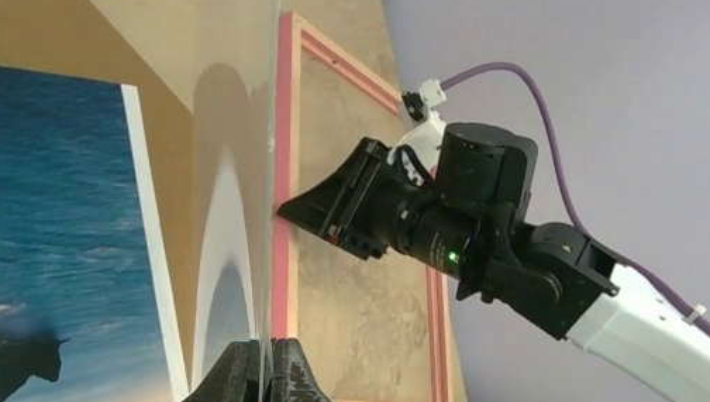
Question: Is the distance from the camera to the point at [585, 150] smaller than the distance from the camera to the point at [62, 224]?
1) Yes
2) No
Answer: 2

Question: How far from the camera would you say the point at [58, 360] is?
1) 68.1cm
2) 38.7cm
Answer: 2

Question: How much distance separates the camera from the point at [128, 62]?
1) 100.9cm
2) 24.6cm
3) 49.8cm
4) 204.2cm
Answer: 3

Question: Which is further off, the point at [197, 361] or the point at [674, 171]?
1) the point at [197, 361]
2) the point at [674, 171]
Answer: 2

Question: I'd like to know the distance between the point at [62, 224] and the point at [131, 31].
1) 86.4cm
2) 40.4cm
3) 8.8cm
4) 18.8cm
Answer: 4

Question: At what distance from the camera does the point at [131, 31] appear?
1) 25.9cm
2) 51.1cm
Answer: 2

